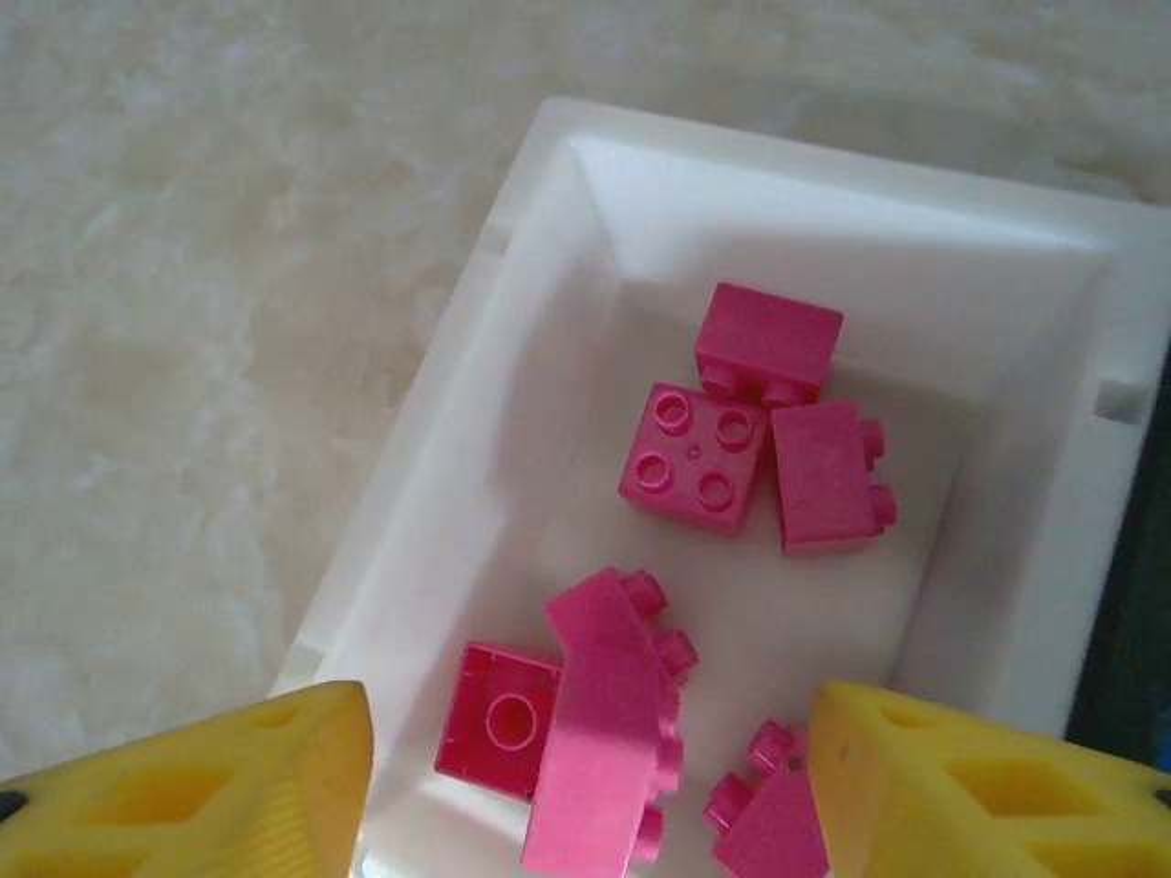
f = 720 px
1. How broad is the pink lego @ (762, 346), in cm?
about 3.1 centimeters
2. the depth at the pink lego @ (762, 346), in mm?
about 172 millimeters
